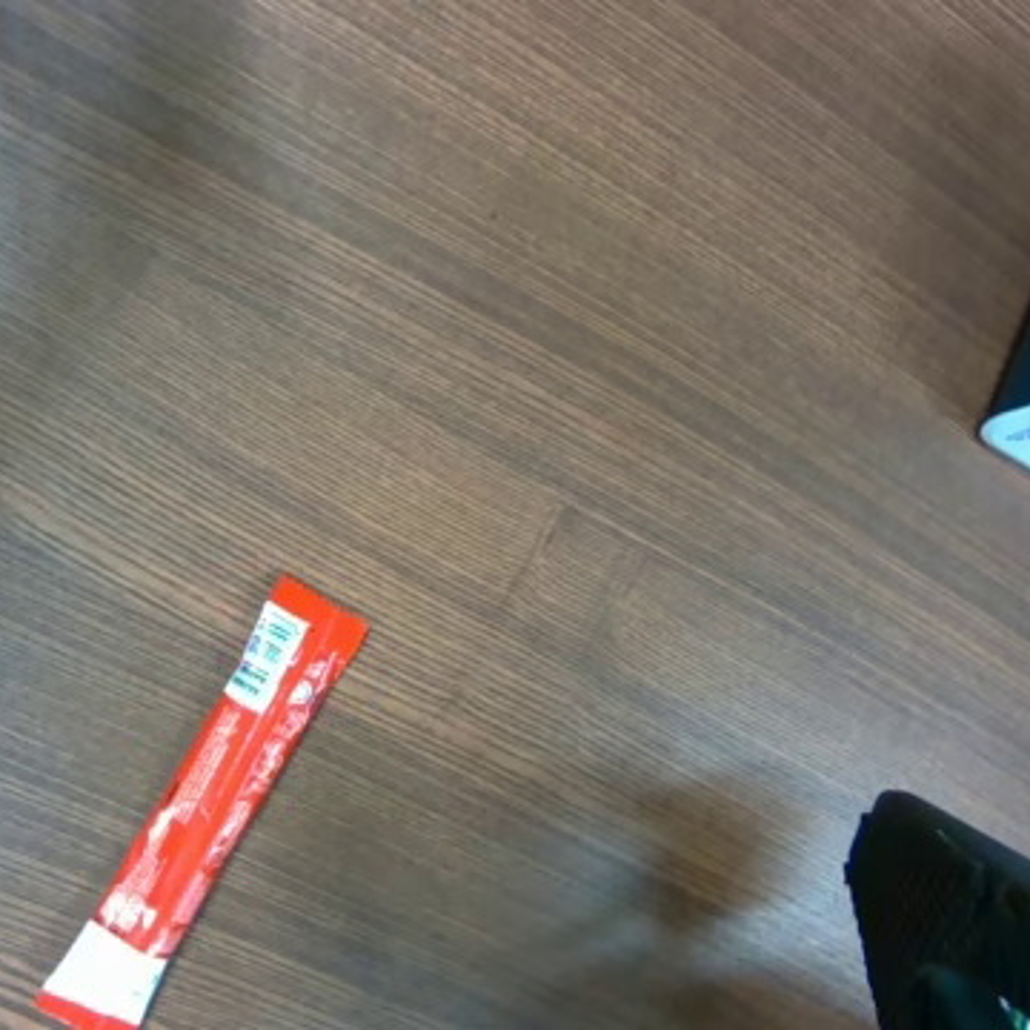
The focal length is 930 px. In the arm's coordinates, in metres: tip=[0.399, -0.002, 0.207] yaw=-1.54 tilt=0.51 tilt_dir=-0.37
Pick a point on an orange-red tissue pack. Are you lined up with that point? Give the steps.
Orange-red tissue pack: pixel (310, 633)
Where the gripper would land: (252, 625)
Error right in the picture: about 0.020 m
Error up in the picture: about -0.003 m
Picture right, in the arm's axes = (cos(yaw), sin(yaw)) = (cos(-1.54), sin(-1.54)) = (0.031, -1.000)
Picture up, in the arm's axes = (-sin(yaw), cos(yaw)) = (1.000, 0.031)
Move = error right * picture right + error up * picture up = 0.020 * (0.031, -1.000) + (-0.003) * (1.000, 0.031) = (-0.002, -0.020) m
Goal = tip + move = (0.399, -0.002) + (-0.002, -0.020) = (0.397, -0.022) m
Length of the move = sqrt((-0.002)^2 + (-0.020)^2) = 0.02010 m
Lined up (within 0.02 m)? 0.02010 >= 0.02, so no
